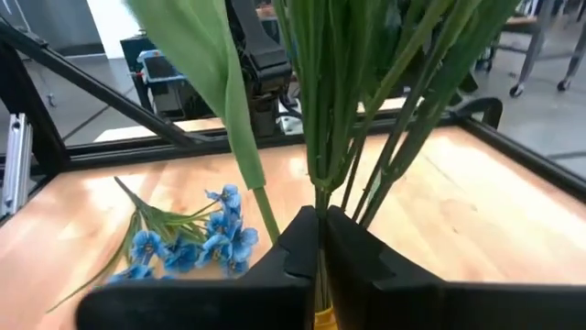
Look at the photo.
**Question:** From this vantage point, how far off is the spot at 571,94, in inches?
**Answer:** I'd estimate 120.7 inches.

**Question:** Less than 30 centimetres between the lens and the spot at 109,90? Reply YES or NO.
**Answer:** NO

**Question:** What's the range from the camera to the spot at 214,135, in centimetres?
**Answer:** Roughly 55.0 centimetres.

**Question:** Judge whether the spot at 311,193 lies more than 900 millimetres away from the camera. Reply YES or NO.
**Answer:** NO

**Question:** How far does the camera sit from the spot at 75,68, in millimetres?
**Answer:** The camera is 433 millimetres from the spot at 75,68.

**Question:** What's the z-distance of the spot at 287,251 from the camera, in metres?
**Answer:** 0.069 metres or so.

